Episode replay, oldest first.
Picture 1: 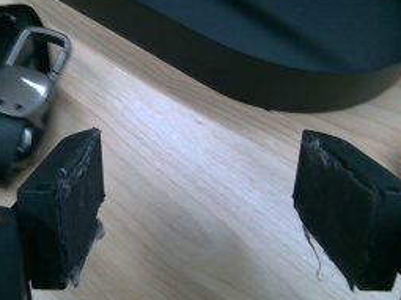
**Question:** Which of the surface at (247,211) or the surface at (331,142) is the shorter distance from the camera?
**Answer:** The surface at (331,142)

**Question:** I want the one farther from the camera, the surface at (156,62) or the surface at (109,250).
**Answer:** The surface at (156,62)

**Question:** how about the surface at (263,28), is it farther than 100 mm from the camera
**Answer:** Yes

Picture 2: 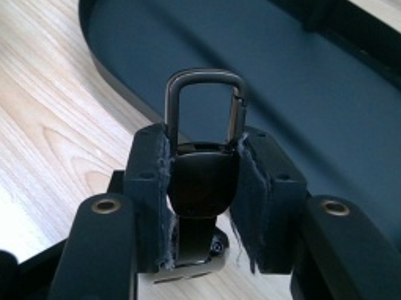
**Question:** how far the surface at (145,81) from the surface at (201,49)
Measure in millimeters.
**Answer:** 50 mm

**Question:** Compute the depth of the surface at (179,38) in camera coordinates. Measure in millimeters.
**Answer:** 260 mm

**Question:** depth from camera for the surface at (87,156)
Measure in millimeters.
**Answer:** 226 mm

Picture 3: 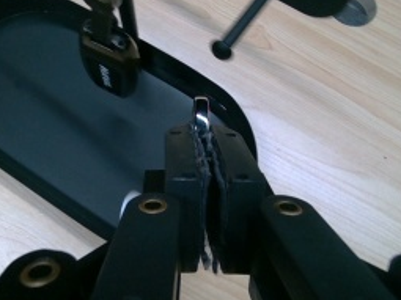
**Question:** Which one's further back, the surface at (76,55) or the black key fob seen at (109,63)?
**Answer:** The surface at (76,55)

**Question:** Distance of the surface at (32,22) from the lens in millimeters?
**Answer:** 317 mm

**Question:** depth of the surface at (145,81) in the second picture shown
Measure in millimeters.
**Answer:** 246 mm

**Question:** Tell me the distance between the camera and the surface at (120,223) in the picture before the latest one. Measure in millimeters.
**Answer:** 64 mm

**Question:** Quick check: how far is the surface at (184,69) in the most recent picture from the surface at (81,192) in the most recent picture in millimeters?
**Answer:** 137 mm

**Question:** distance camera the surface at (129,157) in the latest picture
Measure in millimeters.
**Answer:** 294 mm

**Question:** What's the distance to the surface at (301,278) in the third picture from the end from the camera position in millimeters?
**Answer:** 128 mm

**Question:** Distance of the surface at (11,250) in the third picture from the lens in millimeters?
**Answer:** 270 mm

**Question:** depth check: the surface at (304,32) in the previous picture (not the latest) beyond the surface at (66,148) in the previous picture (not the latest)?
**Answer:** Yes

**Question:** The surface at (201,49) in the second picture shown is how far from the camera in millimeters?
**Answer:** 258 mm

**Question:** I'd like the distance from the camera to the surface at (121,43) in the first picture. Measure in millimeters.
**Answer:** 170 mm

